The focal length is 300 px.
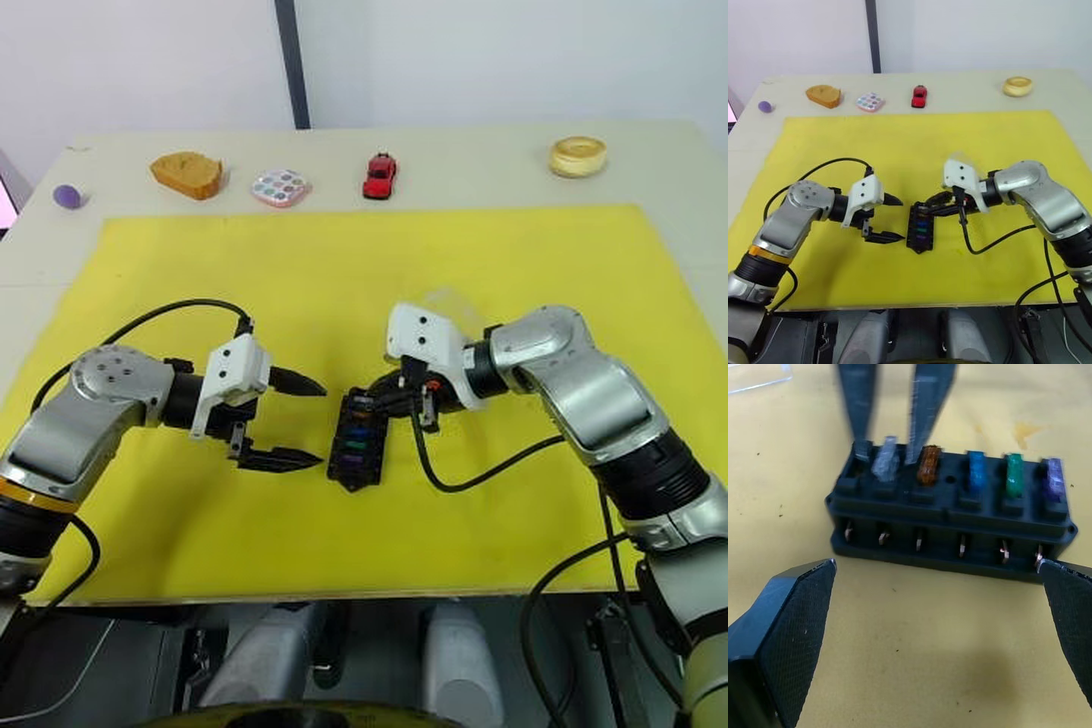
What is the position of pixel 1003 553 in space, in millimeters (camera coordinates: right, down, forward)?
(38, 3, 121)

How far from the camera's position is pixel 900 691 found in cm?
10.3

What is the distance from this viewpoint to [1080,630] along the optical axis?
7.7cm

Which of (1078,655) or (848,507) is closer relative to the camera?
(1078,655)

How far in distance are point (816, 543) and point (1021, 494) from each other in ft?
0.301

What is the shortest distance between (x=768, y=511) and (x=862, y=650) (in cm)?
8.6

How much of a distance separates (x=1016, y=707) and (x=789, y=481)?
0.484 ft

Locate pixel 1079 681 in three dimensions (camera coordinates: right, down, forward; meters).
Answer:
(0.046, 0.037, 0.080)

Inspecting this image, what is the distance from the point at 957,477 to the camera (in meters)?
0.120

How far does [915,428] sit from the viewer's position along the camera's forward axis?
114mm

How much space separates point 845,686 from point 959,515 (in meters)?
0.073

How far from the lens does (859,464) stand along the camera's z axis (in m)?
0.124

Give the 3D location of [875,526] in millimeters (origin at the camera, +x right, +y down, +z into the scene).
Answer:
(-14, -8, 122)

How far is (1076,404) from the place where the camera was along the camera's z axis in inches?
7.99

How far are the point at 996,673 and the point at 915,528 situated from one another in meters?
0.062

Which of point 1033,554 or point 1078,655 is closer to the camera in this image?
point 1078,655

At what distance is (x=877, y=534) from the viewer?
0.126 meters

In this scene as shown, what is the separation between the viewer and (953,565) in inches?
4.96

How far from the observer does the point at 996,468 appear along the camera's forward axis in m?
0.125

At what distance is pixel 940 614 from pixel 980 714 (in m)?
0.038
